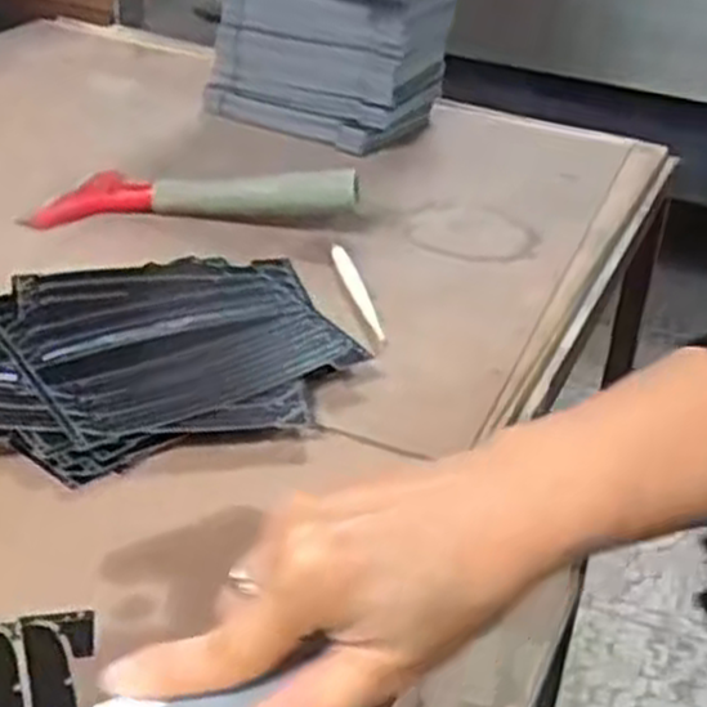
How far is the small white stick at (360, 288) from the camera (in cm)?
62.9
